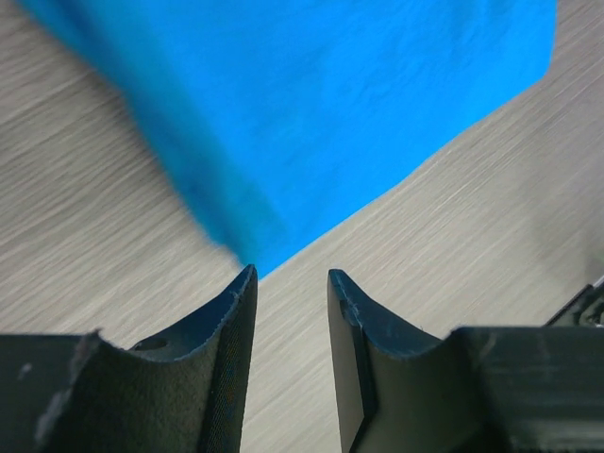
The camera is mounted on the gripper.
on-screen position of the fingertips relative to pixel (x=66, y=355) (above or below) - above
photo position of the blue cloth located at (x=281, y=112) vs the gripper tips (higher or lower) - higher
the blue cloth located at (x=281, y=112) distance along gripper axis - 0.079 m
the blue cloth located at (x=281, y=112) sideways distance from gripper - 0.006 m left
